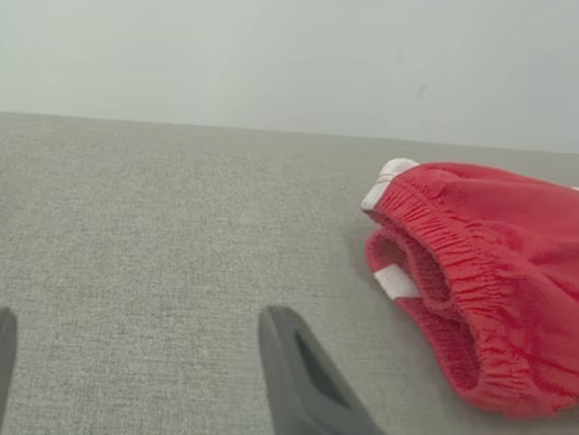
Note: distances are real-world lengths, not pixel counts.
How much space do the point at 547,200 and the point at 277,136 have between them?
228mm

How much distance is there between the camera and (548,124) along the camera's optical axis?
73.4 cm

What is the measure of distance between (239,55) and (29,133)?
0.279 m

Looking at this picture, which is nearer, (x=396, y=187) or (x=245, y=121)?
(x=396, y=187)

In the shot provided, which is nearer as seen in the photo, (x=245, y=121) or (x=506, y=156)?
(x=506, y=156)

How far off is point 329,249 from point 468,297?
9.0cm

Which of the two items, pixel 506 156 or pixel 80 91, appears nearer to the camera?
pixel 506 156

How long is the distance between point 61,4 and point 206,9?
5.56 inches

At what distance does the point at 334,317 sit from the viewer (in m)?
0.280

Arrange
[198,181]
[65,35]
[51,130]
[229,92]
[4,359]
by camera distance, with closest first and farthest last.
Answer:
[4,359], [198,181], [51,130], [65,35], [229,92]

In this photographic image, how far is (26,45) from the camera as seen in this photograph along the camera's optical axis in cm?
59.6

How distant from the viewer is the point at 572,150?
2.470ft

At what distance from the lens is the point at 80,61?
61.4 centimetres

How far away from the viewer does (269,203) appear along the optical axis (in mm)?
364

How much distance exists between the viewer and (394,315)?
0.951 ft

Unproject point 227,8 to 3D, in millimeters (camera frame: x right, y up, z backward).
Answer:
(-63, 202, -619)

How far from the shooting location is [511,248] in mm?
279

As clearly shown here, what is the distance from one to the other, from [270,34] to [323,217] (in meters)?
0.337

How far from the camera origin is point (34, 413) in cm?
20.3

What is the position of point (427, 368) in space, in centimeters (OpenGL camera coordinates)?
(5.6, -6.3, -26.6)

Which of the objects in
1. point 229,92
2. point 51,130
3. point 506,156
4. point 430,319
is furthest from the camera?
point 229,92

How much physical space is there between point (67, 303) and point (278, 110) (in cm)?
45.5

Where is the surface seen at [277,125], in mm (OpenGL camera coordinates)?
(-16, 97, -682)
